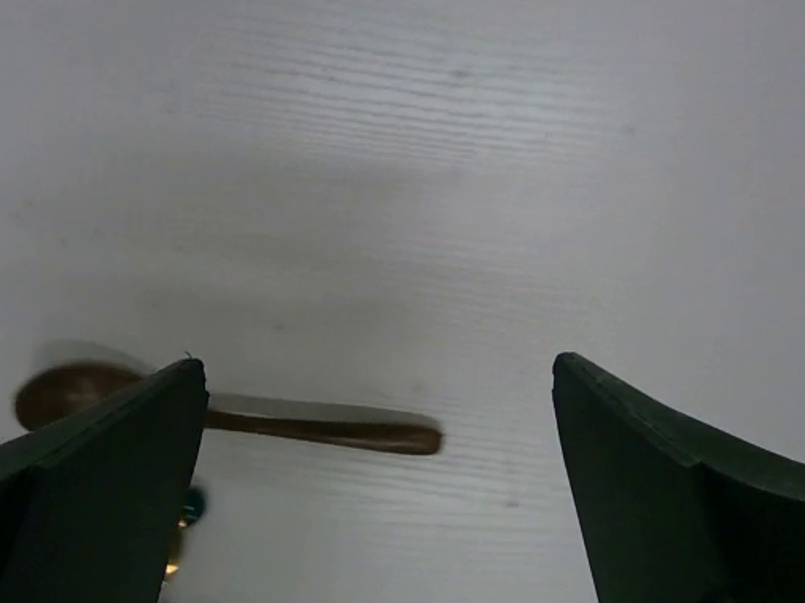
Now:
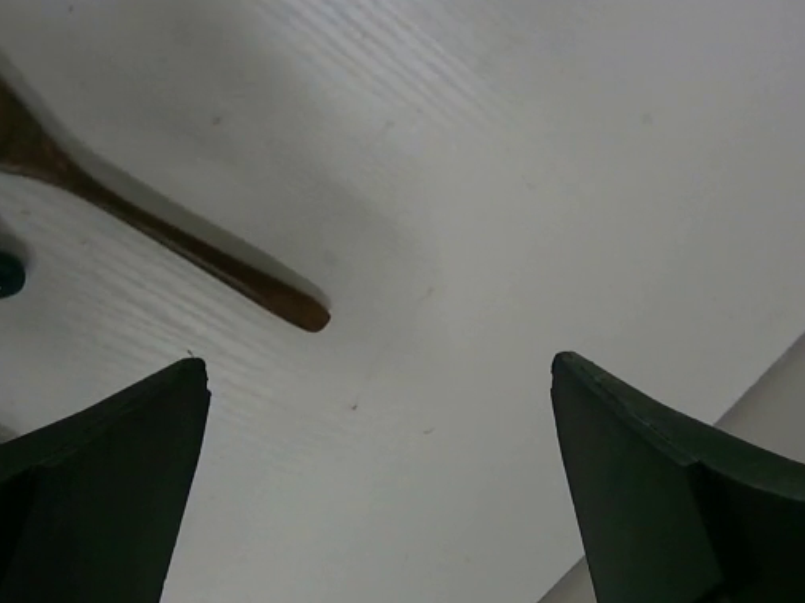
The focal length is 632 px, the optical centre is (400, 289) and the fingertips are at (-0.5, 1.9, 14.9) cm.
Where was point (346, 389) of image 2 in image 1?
[494, 490]
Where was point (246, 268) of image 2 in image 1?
[352, 425]
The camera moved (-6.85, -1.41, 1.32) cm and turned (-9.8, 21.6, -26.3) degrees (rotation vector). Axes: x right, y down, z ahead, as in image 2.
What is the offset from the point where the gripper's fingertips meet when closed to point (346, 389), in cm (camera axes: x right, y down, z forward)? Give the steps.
Same point in image 1: (494, 490)
Lens distortion: small
Without the rotation = (494, 490) rotated by (9.8, -21.6, 26.3) degrees = (186, 350)
Parallax in x = 186 - 346 = -160 px
Pixels from centre = 186 - 400 = -214 px
Depth = (focal length * move right - pixels from centre * move ahead) / parallax = (632 * (-6.85) - (-214) * 1.32) / (-160) = (-4329.2 - (-282.48)) / (-160) = -4046.72 / (-160) = 25.3 cm
Right of the camera = (x - centre x) * depth / focal length = (346 - 400) * 25.3 / 632 = -2.2 cm
Down from the camera = (y - centre y) * depth / focal length = (389 - 289) * 25.3 / 632 = 4.0 cm
From the fingertips = (right, down, depth) - fingertips = (-2.2, 4.0, 25.3) - (-0.5, 1.9, 14.9) = (-1.7, 2.1, 10.4) cm
Between the fingers? no
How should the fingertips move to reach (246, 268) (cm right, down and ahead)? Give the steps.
Same point in image 1: (352, 425)
Lens distortion: small
Without the rotation = (352, 425) rotated by (9.8, -21.6, 26.3) degrees = (66, 230)
Parallax in x = 66 - 246 = -180 px
Pixels from centre = 66 - 400 = -334 px
Depth = (focal length * move right - pixels from centre * move ahead) / parallax = (632 * (-6.85) - (-334) * 1.32) / (-180) = (-4329.2 - (-440.88)) / (-180) = -3888.32 / (-180) = 21.6 cm
Right of the camera = (x - centre x) * depth / focal length = (246 - 400) * 21.6 / 632 = -5.3 cm
Down from the camera = (y - centre y) * depth / focal length = (268 - 289) * 21.6 / 632 = -0.7 cm
From the fingertips = (right, down, depth) - fingertips = (-5.3, -0.7, 21.6) - (-0.5, 1.9, 14.9) = (-4.8, -2.6, 6.7) cm
Between the fingers? no
